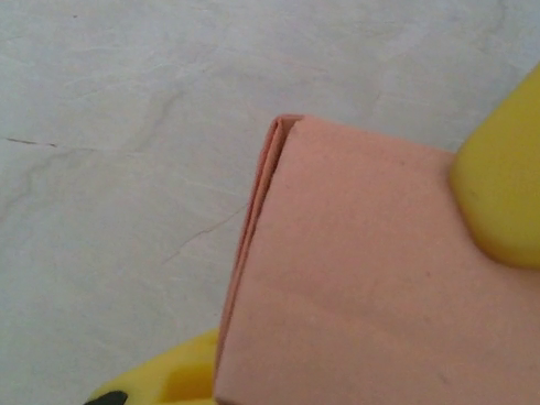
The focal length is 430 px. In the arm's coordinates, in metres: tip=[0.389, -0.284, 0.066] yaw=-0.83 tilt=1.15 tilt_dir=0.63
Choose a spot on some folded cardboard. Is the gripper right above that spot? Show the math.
Folded cardboard: at (362, 245)
Spot straight below the gripper: (270, 343)
Gap right in the image ≈ 0.001 m
Gap up in the image ≈ -0.002 m
Image right, in the arm's axes = (cos(yaw), sin(yaw)) = (cos(-0.83), sin(-0.83)) = (0.675, -0.738)
Image up, in the arm's axes = (-sin(yaw), cos(yaw)) = (0.738, 0.675)
Move = gap right × image right + gap up × image up = 0.001 × (0.675, -0.738) + (-0.002) × (0.738, 0.675) = (-0.001, -0.002) m
New position = tip + move = (0.389, -0.284) + (-0.001, -0.002) = (0.388, -0.286) m
Length of the move = √((-0.001)² + (-0.002)²) = 0.002 m
Lined up (within 0.02 m)? 0.002 < 0.02, so yes
